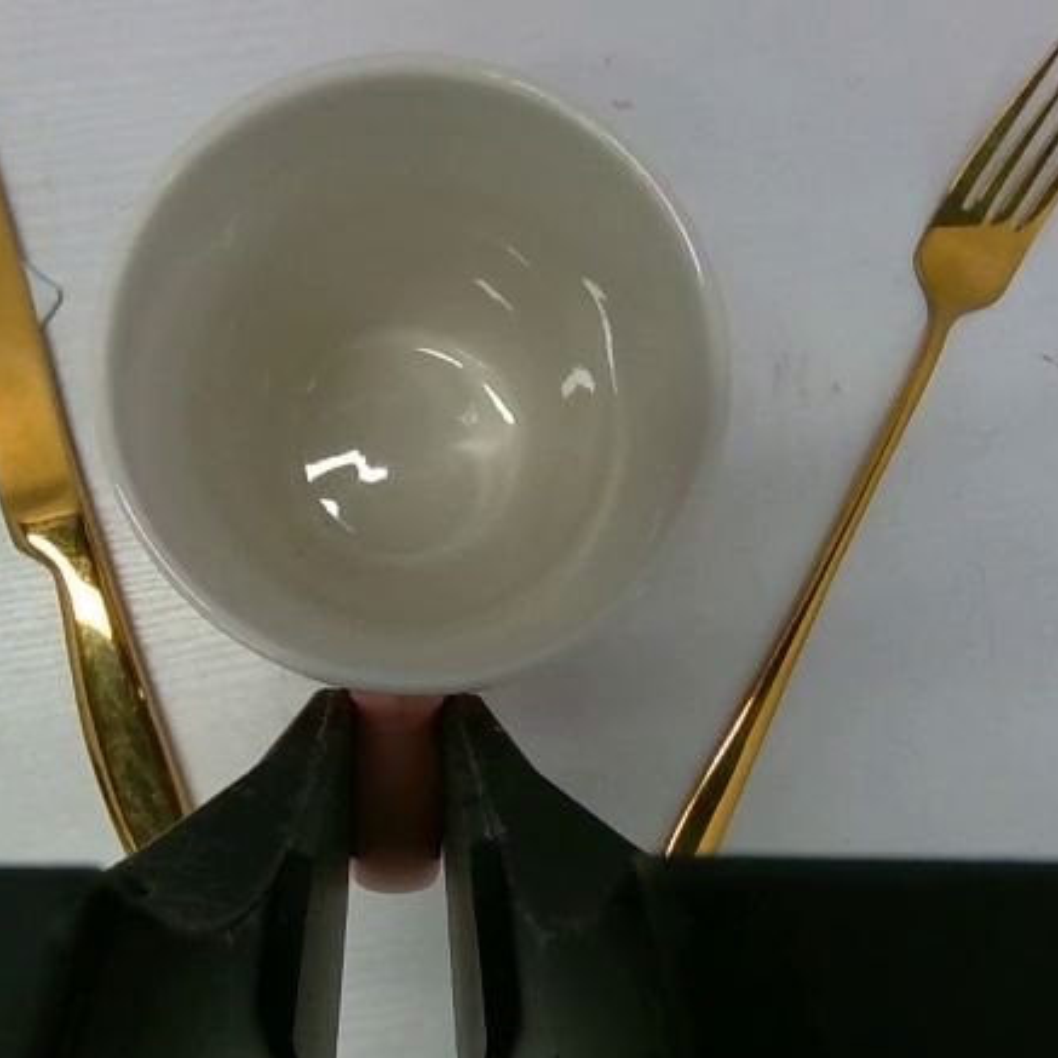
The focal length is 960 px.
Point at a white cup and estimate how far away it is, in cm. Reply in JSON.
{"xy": [412, 340], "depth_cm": 16.4}
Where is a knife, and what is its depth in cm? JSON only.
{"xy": [20, 417], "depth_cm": 21.7}
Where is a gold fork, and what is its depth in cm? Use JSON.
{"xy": [993, 211], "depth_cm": 22.1}
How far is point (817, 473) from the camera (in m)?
0.22
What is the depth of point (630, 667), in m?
0.22
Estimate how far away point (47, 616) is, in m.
0.22
